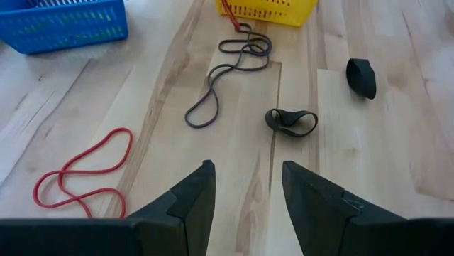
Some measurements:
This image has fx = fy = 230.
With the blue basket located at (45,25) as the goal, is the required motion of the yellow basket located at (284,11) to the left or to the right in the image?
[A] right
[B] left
B
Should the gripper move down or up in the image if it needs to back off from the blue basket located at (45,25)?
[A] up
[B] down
B
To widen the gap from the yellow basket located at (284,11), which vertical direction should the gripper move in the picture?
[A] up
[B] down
B
